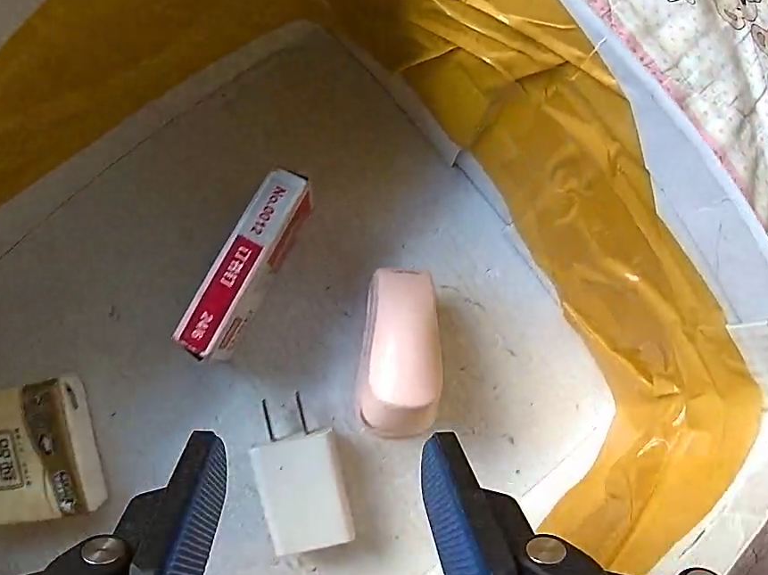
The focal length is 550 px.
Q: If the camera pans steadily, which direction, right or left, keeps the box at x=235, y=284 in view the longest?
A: left
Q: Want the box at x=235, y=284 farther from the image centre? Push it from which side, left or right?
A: right
